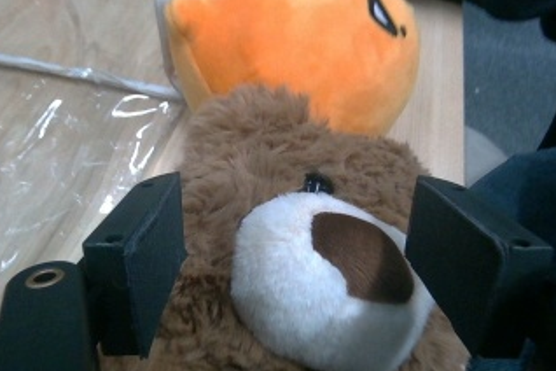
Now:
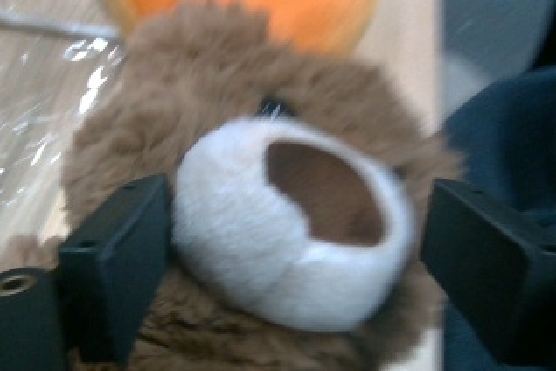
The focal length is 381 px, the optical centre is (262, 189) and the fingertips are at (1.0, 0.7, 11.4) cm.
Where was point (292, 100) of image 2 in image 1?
[332, 176]
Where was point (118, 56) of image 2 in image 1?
[172, 112]
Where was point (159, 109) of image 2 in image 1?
[221, 181]
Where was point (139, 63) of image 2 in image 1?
[200, 138]
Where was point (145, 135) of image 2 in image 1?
[208, 201]
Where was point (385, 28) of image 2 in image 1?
[417, 103]
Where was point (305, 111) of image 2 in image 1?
[342, 186]
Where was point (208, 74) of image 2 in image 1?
[261, 151]
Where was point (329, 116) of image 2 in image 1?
[363, 191]
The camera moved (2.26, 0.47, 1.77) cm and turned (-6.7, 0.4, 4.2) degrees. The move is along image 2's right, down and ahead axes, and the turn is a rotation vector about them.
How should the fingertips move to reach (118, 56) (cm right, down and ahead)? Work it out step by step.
In image 1: (172, 112)
Lens distortion: small
Without the rotation = (172, 112) rotated by (6.7, -0.4, -4.2) degrees = (159, 71)
Shift in x = 159 - 118 = 41 px
Pixels from centre = 159 - 262 = -103 px
Depth = (focal length * move right - pixels from centre * move ahead) / shift = (381 * 2.26 - (-103) * 1.77) / 41 = (861.06 - (-182.31)) / 41 = 1043.37 / 41 = 25.4 cm
Right of the camera = (x - centre x) * depth / focal length = (118 - 262) * 25.4 / 381 = -9.6 cm
Down from the camera = (y - centre y) * depth / focal length = (56 - 189) * 25.4 / 381 = -8.9 cm
Offset = (right, down, depth) - fingertips = (-9.6, -8.9, 25.4) - (1.0, 0.7, 11.4) = (-10.6, -9.6, 14.0) cm
Would closing now pinch that exact spot? no
